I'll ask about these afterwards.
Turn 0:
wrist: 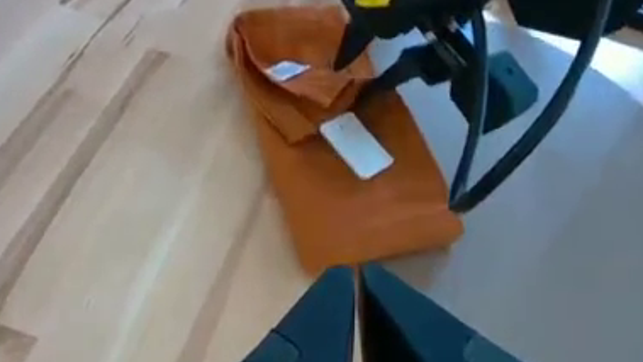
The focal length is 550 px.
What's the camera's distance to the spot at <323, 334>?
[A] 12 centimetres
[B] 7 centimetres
B

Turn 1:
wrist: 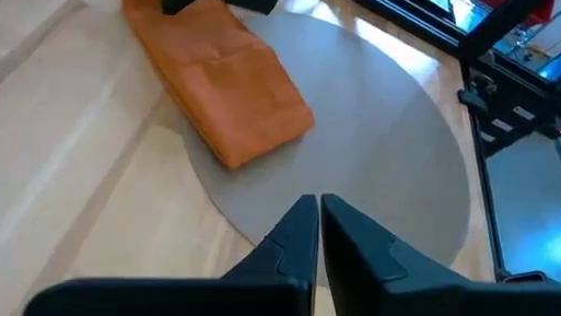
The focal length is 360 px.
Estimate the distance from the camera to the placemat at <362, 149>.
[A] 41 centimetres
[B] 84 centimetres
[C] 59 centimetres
A

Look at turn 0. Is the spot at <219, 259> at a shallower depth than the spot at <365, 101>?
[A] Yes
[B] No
A

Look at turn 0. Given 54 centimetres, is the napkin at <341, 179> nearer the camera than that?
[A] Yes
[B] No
A

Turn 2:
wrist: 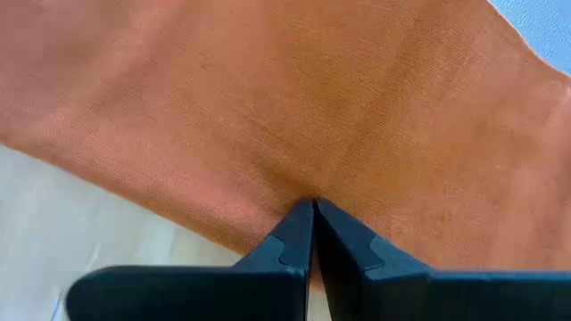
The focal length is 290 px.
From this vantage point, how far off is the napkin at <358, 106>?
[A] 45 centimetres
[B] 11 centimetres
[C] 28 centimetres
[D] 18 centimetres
B

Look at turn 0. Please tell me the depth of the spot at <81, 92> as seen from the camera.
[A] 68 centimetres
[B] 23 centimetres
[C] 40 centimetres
C

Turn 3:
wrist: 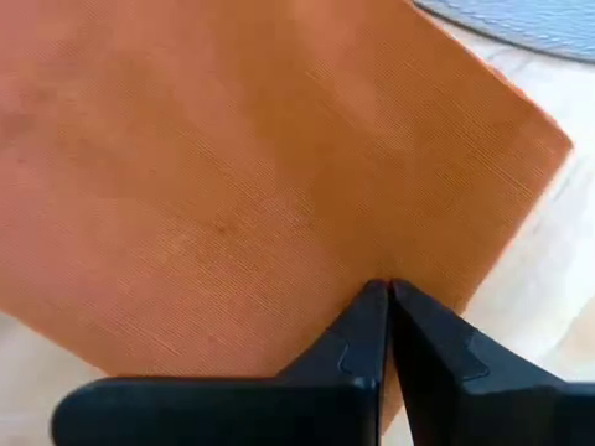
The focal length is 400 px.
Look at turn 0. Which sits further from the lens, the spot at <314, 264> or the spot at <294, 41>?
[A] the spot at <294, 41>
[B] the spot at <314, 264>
A

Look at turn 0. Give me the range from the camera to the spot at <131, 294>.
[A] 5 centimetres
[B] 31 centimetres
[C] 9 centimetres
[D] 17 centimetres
B

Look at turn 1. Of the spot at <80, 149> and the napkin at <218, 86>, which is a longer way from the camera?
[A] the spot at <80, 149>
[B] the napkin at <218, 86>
B

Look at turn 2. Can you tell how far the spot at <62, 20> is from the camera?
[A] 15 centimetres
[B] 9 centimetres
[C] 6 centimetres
B

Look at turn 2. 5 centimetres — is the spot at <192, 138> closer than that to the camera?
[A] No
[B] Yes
A

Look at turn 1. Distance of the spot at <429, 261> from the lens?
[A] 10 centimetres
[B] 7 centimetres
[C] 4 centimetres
B

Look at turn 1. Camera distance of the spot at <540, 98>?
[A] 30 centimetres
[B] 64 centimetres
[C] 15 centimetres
B

